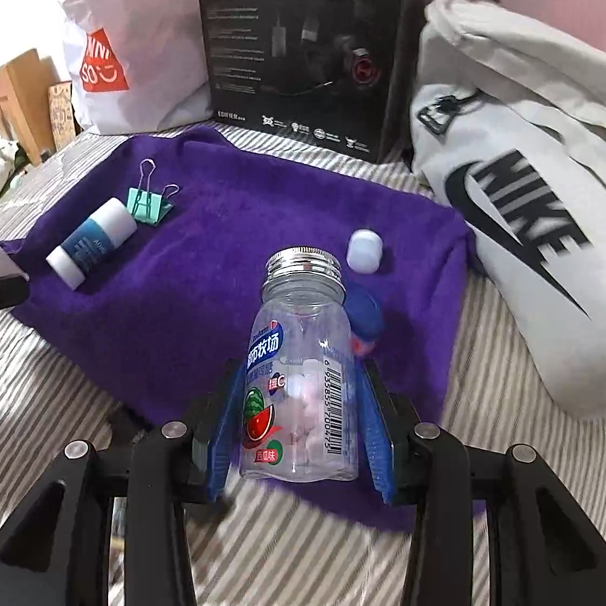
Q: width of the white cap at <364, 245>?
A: around 2.3 centimeters
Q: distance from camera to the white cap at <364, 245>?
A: around 22.1 centimeters
